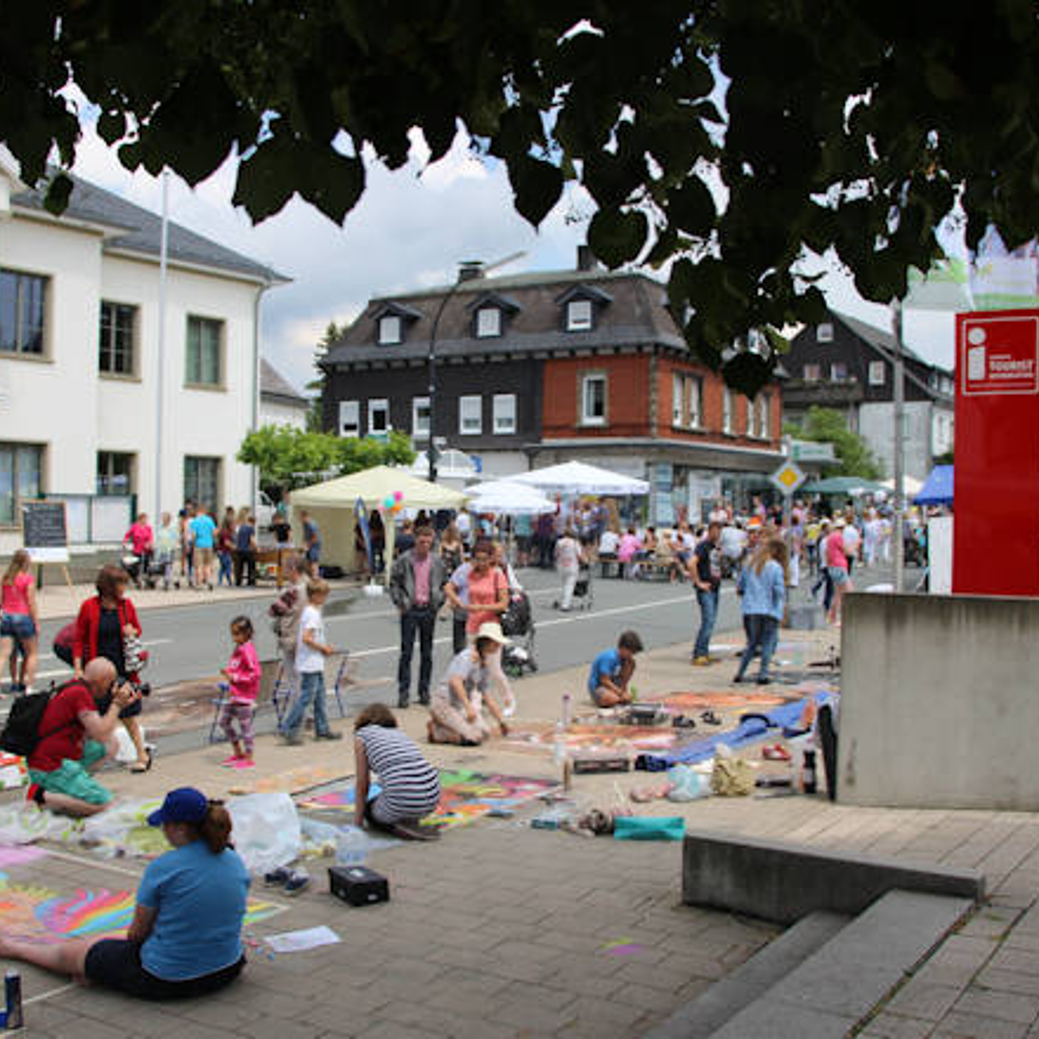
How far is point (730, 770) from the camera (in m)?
8.39
